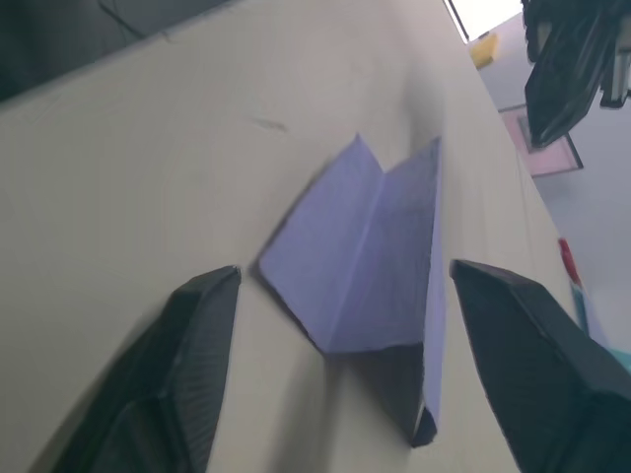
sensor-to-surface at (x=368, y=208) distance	0.171 m.
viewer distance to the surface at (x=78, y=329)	0.075 m.
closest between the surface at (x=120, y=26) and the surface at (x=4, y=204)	The surface at (x=4, y=204).
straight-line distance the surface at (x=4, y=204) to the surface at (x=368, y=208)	0.129 m.
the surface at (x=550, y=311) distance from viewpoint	0.069 m.
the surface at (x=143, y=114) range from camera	0.100 m.
